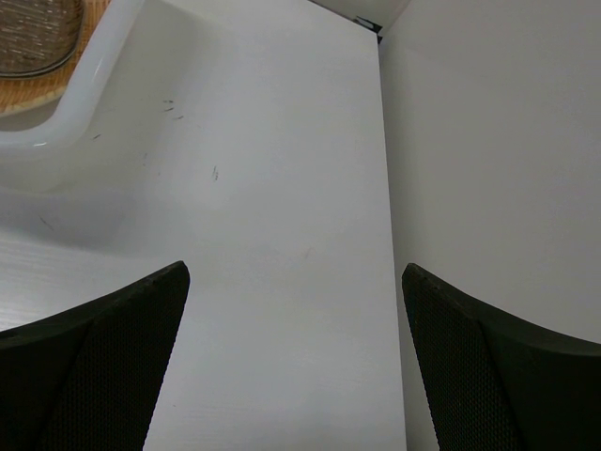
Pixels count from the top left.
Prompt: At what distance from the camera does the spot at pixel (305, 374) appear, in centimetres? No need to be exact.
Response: 36 centimetres

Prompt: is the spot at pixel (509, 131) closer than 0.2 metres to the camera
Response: Nope

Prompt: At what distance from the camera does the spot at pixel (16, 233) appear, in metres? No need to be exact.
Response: 0.30 metres

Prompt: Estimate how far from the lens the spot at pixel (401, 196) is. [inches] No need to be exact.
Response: 21 inches

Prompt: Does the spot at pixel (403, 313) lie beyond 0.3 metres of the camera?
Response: Yep

